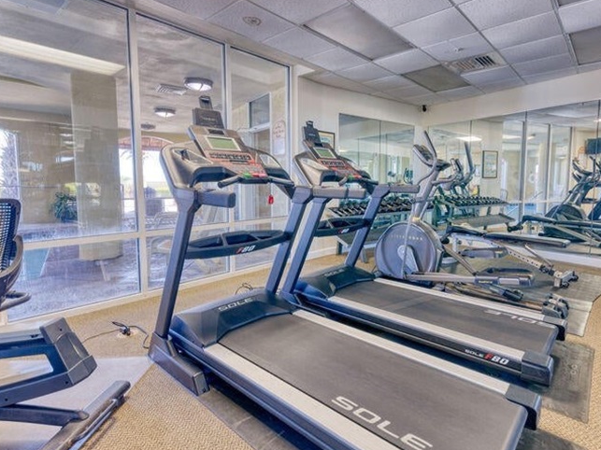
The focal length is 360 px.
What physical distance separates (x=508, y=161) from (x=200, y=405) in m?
6.57

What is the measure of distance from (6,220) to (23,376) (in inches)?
29.7

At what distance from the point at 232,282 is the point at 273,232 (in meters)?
2.22

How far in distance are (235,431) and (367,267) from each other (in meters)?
3.47

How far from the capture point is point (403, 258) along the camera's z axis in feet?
12.1

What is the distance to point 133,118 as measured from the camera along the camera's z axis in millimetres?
3854

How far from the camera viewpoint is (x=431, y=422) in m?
1.58

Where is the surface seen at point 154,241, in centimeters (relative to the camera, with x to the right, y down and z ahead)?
(-159, 17, 415)

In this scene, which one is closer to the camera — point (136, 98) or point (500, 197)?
point (136, 98)

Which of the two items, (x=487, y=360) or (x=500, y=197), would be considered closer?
(x=487, y=360)

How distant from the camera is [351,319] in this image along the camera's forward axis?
120 inches

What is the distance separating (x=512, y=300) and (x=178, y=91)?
17.9 ft

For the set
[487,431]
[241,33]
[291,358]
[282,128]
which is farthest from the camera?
[282,128]

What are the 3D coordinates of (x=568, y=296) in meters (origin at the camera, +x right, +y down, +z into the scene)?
(2.91, 0.76, 3.68)

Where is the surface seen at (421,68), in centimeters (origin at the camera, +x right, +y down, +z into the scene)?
(176, -226, 493)

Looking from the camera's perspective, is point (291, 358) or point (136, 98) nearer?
point (291, 358)

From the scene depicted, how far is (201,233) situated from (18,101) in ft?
7.22

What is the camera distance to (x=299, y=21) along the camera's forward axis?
3.61 m

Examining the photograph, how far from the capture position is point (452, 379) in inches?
74.5

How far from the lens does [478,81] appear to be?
545 cm

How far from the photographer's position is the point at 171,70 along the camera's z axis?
5.26 m

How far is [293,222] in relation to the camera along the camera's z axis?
8.98 feet

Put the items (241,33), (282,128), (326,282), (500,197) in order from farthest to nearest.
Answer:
(500,197) > (282,128) > (241,33) > (326,282)
